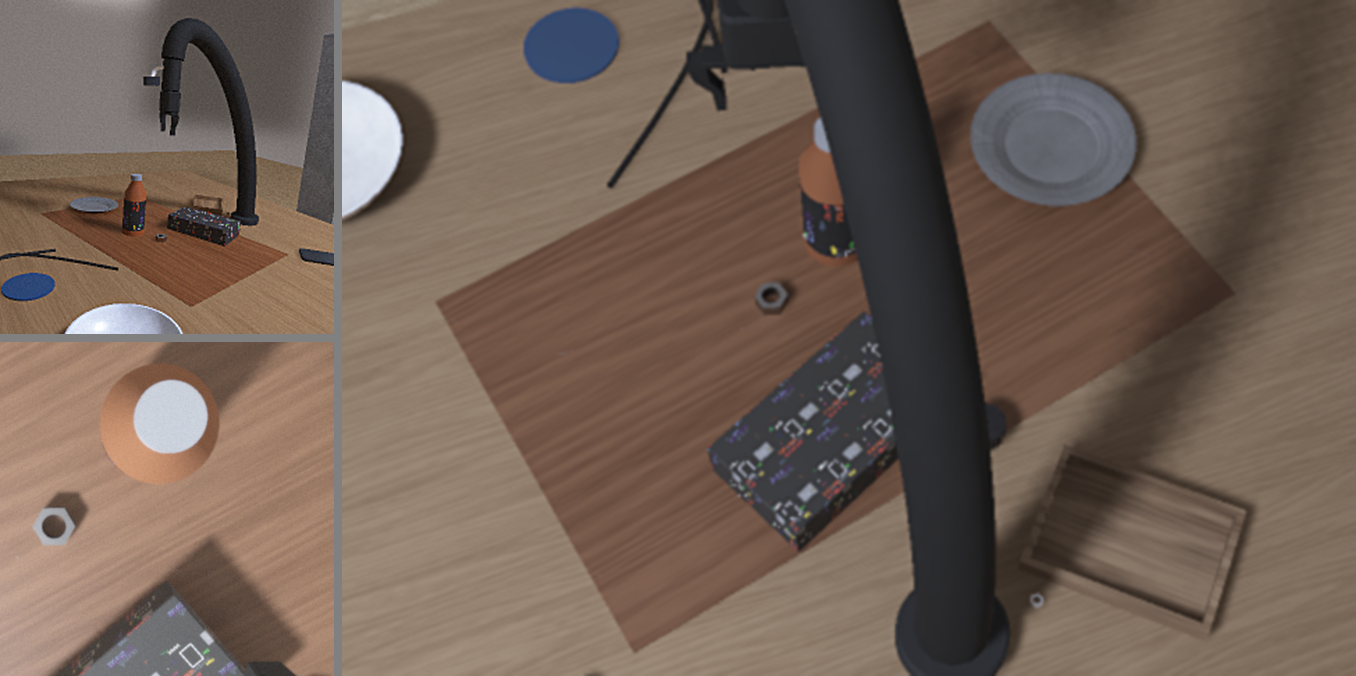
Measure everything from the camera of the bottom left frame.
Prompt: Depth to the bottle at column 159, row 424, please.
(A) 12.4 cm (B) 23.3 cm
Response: B

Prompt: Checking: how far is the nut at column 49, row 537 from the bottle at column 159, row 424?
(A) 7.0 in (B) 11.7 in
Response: A

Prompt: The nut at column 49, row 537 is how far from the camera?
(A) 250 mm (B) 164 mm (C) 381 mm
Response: C

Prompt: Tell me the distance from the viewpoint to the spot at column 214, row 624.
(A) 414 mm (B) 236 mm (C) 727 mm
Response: A

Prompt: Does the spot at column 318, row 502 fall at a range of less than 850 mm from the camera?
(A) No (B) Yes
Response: B

